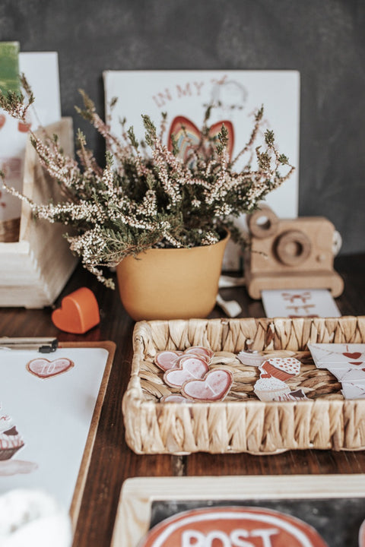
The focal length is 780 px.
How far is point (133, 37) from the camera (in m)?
0.874
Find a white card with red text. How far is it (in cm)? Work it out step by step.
Location: (299, 303)
Opposite edges: (262, 301), (336, 305)
Size in the image = √((336 − 262)² + (305 − 301)²) = 74 px
Physical size ≈ 7.7 cm
Depth = focal length × physical size ÷ size in the image = 780 × 7.7 ÷ 74 = 81.2 cm
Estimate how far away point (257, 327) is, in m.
0.696
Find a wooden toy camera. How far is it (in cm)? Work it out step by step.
Location: (290, 254)
Opposite edges: (251, 245), (332, 262)
Size in the image = √((332 − 251)² + (262 − 245)²) = 83 px
Physical size ≈ 8.9 cm
Depth = focal length × physical size ÷ size in the image = 780 × 8.9 ÷ 83 = 83.6 cm
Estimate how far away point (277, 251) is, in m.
0.832
